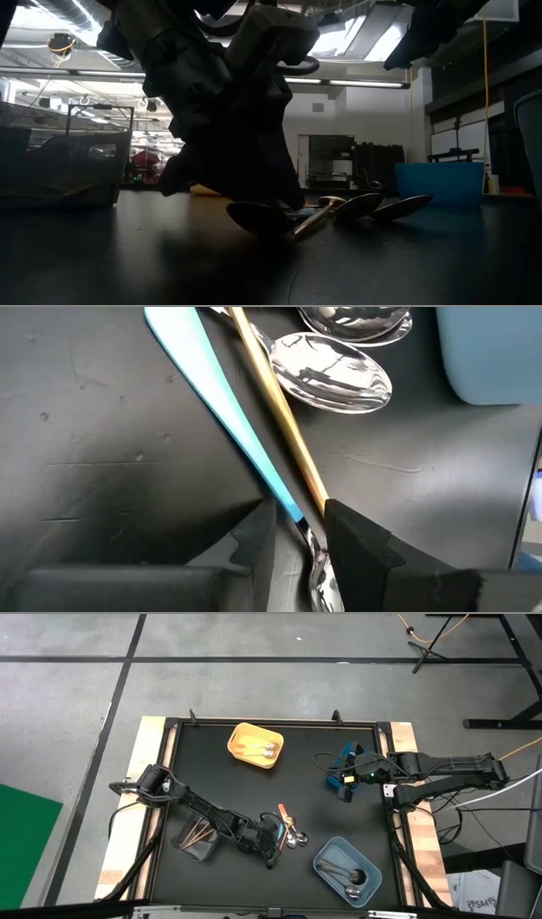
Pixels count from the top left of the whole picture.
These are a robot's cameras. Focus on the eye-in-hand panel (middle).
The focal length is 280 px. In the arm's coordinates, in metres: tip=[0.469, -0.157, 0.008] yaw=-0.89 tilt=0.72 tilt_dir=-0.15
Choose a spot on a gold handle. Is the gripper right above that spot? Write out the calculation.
Gold handle: at (280, 414)
Going straight down, the gripper lands at: (297, 510)
Offset right in the picture ≈ -0.012 m
Offset up in the picture ≈ 0.036 m
Picture right, in the arm's axes = (cos(yaw), sin(yaw)) = (cos(-0.89), sin(-0.89)) = (0.629, -0.777)
Picture up, in the arm's axes = (-sin(yaw), cos(yaw)) = (0.777, 0.629)
Move = offset right × picture right + offset up × picture up = -0.012 × (0.629, -0.777) + 0.036 × (0.777, 0.629) = (0.020, 0.032) m
New position = tip + move = (0.469, -0.157) + (0.020, 0.032) = (0.489, -0.125) m
Length of the move = √(0.020² + 0.032²) = 0.038 m
Lined up (within 0.02 m)? 0.038 ≥ 0.02, so no
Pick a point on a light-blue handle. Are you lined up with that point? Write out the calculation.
Light-blue handle: at (222, 417)
Going straight down, the gripper lands at: (297, 510)
Offset right in the picture ≈ -0.033 m
Offset up in the picture ≈ 0.033 m
Picture right, in the arm's axes = (cos(yaw), sin(yaw)) = (cos(-0.89), sin(-0.89)) = (0.629, -0.777)
Picture up, in the arm's axes = (-sin(yaw), cos(yaw)) = (0.777, 0.629)
Move = offset right × picture right + offset up × picture up = -0.033 × (0.629, -0.777) + 0.033 × (0.777, 0.629) = (0.005, 0.046) m
New position = tip + move = (0.469, -0.157) + (0.005, 0.046) = (0.474, -0.111) m
Length of the move = √(0.005² + 0.046²) = 0.046 m
Lined up (within 0.02 m)? 0.046 ≥ 0.02, so no
